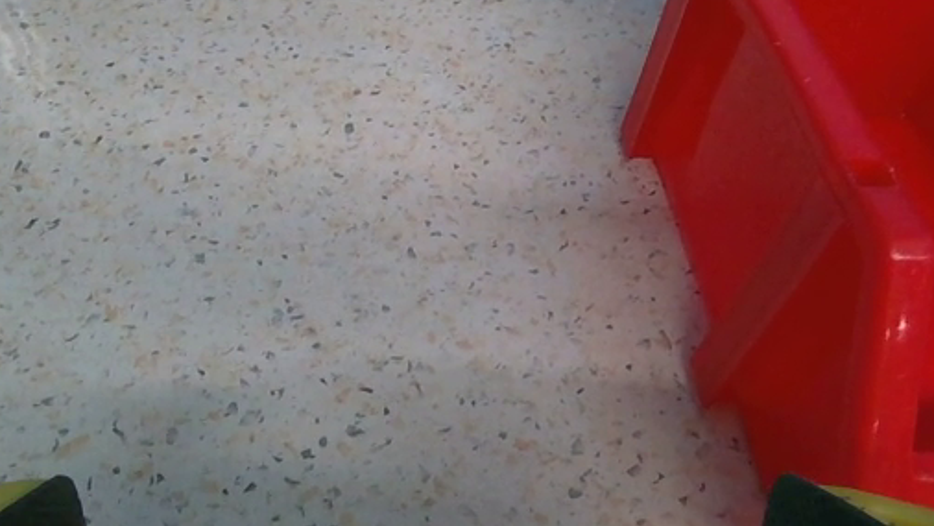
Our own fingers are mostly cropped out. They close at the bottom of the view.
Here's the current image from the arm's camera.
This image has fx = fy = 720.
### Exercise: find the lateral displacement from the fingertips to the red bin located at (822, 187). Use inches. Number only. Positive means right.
2.9

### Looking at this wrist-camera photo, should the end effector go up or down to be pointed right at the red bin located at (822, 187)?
up

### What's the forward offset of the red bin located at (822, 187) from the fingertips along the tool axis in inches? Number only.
2.3

